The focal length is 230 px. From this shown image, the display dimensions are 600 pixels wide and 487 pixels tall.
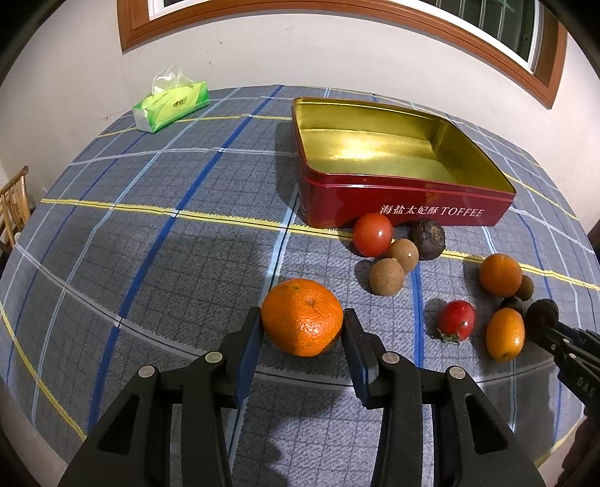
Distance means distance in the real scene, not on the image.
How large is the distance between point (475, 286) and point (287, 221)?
171mm

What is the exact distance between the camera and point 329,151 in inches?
10.04

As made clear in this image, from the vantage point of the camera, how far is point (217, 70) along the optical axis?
488 millimetres

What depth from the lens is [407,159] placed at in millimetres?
256

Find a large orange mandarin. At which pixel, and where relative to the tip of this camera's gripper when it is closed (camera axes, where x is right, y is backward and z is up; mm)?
[302,317], offset (0, 32, 7)

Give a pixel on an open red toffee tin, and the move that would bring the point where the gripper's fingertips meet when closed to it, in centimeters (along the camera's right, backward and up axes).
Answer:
(394, 202), offset (7.0, -3.0, 7.3)

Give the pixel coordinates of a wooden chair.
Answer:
(13, 206)

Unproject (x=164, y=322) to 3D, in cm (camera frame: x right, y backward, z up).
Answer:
(-9.3, -13.2, -4.7)

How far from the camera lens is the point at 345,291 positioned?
152 millimetres

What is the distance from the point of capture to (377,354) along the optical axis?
3.04 inches

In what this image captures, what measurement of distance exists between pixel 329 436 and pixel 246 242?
0.14m

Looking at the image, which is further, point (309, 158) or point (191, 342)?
point (309, 158)

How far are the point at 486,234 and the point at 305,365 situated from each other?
224 mm

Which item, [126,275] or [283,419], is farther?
[126,275]

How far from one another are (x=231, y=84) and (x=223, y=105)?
0.29 meters

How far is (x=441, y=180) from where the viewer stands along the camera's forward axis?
0.772 ft

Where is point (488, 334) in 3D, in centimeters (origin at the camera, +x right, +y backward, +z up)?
(13.5, -11.9, -5.9)

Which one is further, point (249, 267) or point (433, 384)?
point (249, 267)

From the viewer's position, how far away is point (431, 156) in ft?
0.89

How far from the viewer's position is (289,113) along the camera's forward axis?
32.4 cm

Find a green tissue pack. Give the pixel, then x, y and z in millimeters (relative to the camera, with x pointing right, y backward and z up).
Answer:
(173, 107), at (-225, -297, 256)
